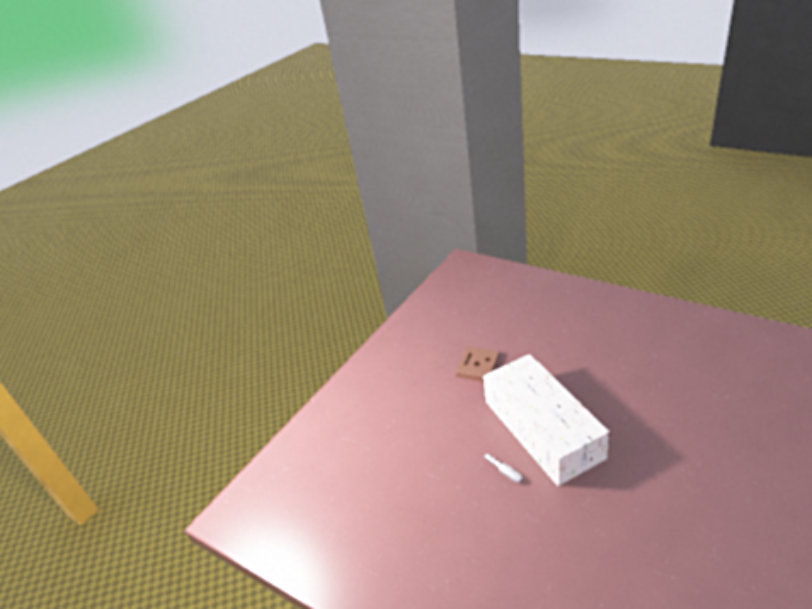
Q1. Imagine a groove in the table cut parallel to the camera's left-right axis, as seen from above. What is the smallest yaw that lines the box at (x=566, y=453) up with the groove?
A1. About 65 deg.

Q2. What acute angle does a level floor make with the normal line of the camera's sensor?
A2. About 37 deg.

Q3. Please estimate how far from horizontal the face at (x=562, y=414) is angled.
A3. About 0 deg.

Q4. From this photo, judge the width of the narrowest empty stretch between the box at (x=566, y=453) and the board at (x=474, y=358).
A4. About 0.03 m.

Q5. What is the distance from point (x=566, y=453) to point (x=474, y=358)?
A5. About 0.27 m.

